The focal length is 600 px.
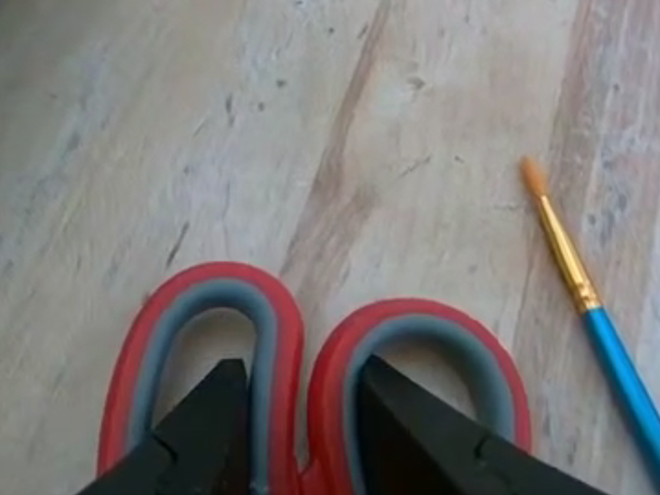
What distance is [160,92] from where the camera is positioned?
0.135m

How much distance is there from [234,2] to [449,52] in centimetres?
5.4

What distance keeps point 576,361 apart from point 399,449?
0.057 metres

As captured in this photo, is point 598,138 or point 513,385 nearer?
point 513,385

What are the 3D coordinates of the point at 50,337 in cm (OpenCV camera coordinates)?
(-5.4, 1.7, 10.9)

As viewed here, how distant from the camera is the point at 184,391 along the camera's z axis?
106 millimetres

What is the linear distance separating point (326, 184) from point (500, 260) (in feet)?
0.128

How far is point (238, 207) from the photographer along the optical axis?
125mm

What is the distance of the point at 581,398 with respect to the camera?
118 mm

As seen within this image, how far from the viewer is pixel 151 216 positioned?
4.81 inches

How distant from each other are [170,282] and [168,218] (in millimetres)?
18

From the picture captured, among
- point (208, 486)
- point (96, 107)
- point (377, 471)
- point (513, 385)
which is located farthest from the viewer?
point (96, 107)

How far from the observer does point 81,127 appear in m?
0.129

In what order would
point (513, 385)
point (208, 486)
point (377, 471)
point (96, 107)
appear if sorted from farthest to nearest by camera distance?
point (96, 107)
point (513, 385)
point (377, 471)
point (208, 486)

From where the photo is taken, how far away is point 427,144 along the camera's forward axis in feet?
0.451

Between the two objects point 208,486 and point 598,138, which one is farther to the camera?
point 598,138

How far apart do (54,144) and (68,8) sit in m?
0.040

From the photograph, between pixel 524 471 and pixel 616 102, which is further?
pixel 616 102

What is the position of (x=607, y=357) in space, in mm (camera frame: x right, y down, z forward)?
(51, 21, 119)

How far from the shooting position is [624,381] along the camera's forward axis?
11.7 centimetres

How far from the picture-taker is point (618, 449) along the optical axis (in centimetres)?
11.5

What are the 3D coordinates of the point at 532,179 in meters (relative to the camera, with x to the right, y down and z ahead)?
(0.042, -0.014, 0.135)

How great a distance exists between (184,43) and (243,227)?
5.1 centimetres
